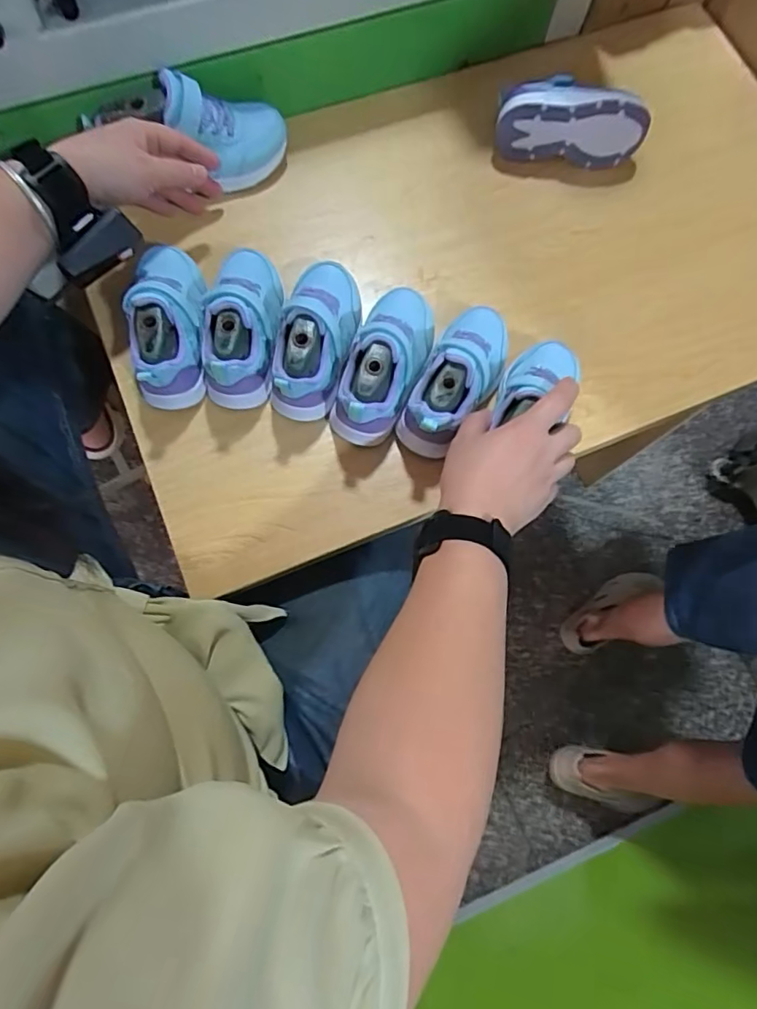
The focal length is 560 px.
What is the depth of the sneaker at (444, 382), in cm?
51.0
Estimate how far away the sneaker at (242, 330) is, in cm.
50.8
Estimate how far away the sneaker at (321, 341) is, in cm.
50.4
